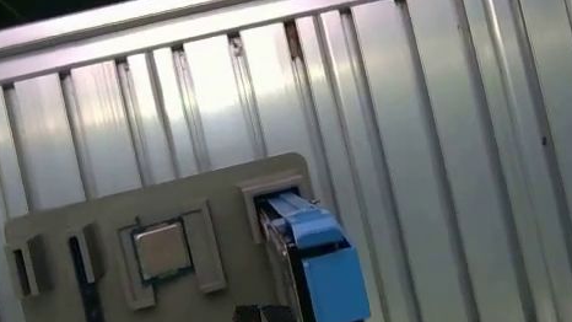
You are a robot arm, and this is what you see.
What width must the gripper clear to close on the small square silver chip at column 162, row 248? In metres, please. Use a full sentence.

The small square silver chip at column 162, row 248 is roughly 0.032 m across.

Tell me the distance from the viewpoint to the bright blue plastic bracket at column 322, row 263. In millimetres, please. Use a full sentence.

The bright blue plastic bracket at column 322, row 263 is at a depth of 176 mm.

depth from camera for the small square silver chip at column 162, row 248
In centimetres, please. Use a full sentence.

The camera sees the small square silver chip at column 162, row 248 at a depth of 31.6 cm.

